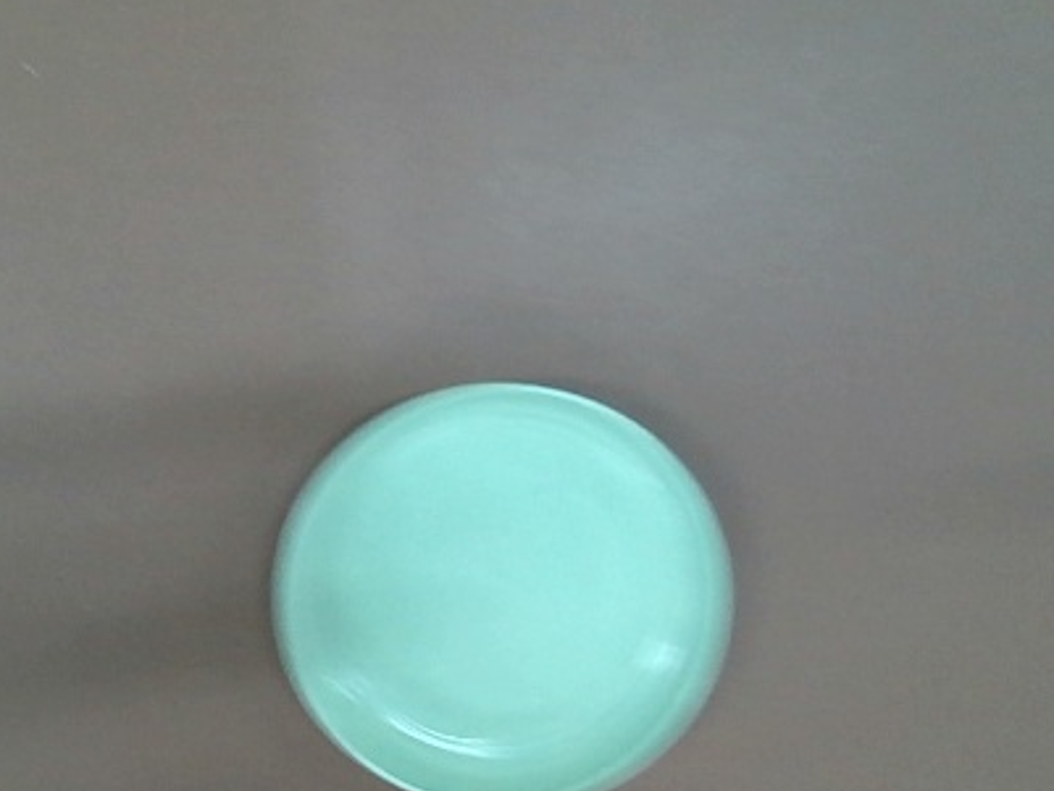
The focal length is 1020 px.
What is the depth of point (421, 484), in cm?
46.5
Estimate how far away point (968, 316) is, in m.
0.452
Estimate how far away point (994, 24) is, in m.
0.429
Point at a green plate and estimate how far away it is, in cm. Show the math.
Location: (505, 597)
Edges: (274, 597), (732, 597)
Apparent size = 732 - 274 = 458 px
True size ≈ 20.3 cm
Distance from the camera = focal length × true size / apparent size = 1020 × 20.3 / 458 = 45.2 cm
